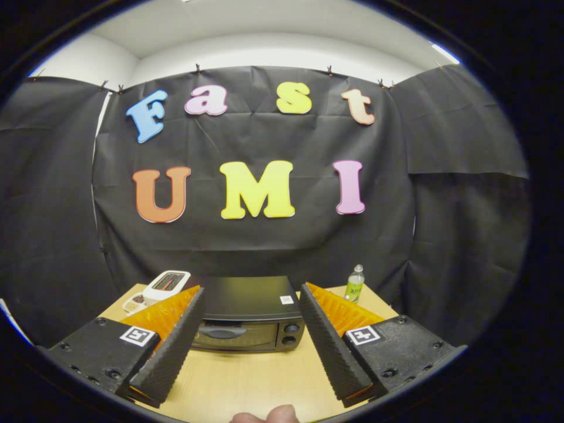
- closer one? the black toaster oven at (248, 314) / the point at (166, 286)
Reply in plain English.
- Measured from the camera, the closer of the black toaster oven at (248, 314) and the point at (166, 286) is the black toaster oven.
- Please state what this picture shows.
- The picture shows a fisheye view of a gripper's two jaws in front of a table holding a black toaster oven and other items, with colourful letters on a black curtain behind.
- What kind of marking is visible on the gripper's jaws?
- Each jaw bears a square black-and-white marker.
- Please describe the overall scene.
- A light wooden table stands before a black fabric backdrop decorated with large, colourful letters. On the table are a black toaster oven, a white object to the left and a clear bottle with a green label to the right. Two black and orange gripper jaws extend into the foreground, and a fingertip or part of a hand is visible at the bottom edge.
